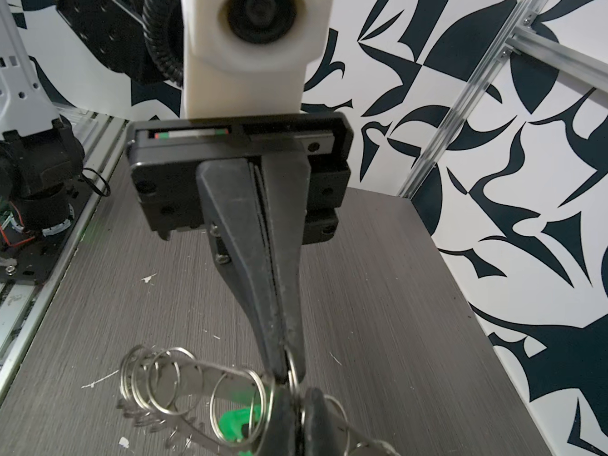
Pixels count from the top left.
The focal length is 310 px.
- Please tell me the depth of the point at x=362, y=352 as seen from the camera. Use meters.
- 0.471 meters.
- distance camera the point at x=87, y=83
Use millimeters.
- 615 millimeters.
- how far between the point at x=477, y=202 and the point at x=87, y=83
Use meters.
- 0.861 meters.
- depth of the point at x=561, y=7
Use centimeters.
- 57.8 centimeters.
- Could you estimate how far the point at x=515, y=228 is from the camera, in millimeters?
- 605 millimeters.
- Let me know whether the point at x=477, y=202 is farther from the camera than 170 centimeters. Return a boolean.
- False
